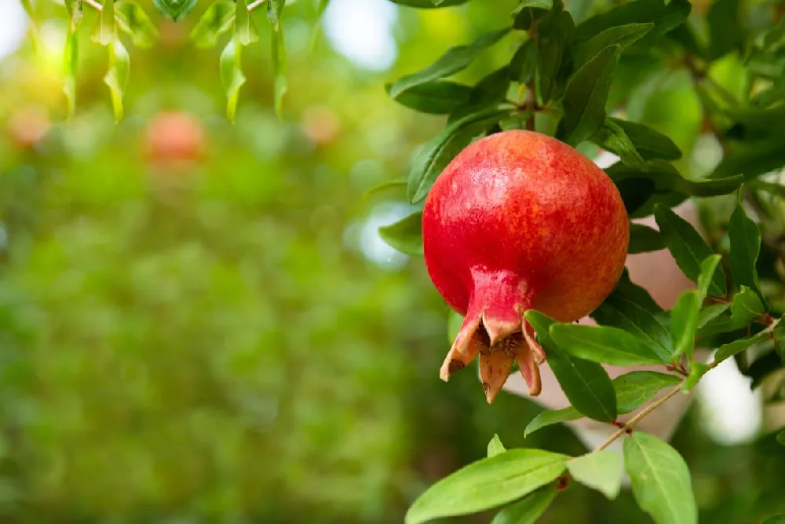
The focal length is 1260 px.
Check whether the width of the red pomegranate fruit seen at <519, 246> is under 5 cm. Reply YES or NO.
NO
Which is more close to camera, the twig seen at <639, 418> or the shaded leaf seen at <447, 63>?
twig
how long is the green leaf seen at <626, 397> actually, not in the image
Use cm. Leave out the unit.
6.1
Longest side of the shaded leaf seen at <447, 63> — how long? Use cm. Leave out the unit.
5.9
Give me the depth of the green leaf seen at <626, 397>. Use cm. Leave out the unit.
47.5
